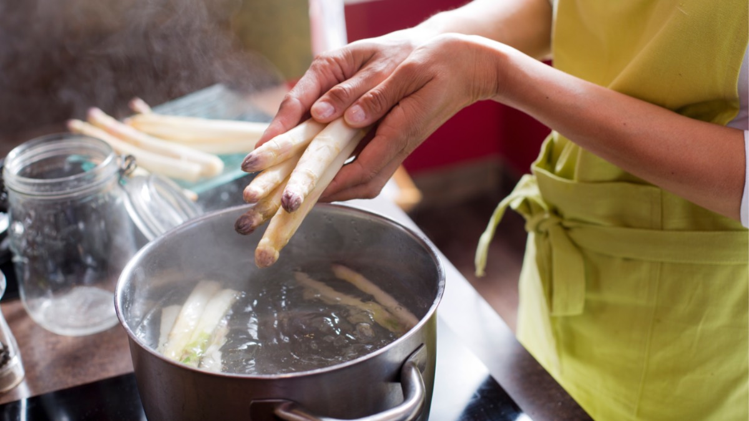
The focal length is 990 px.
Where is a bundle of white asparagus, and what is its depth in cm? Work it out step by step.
Position in the image: (171, 140)
Endpoints: (67, 126), (251, 149)
Span in the image = √((251 - 67)² + (149 - 126)²) = 185 px
Actual span ≈ 21.8 cm
Distance from the camera = focal length × actual span / span in the image = 990 × 21.8 / 185 = 116.7 cm
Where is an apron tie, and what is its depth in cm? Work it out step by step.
Position in the image: (547, 246)
Endpoints: (510, 194), (582, 311)
Span in the image = √((582 - 510)² + (311 - 194)²) = 137 px
Actual span ≈ 13.1 cm
Distance from the camera = focal length × actual span / span in the image = 990 × 13.1 / 137 = 94.7 cm
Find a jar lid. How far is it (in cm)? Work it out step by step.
Position in the image: (157, 204)
Endpoints: (123, 186), (190, 219)
Span in the image = √((190 - 123)² + (219 - 186)²) = 75 px
Actual span ≈ 7.0 cm
Distance from the camera = focal length × actual span / span in the image = 990 × 7.0 / 75 = 92.4 cm
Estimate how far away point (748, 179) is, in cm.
77.7
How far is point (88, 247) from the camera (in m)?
0.918
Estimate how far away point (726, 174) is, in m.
0.784
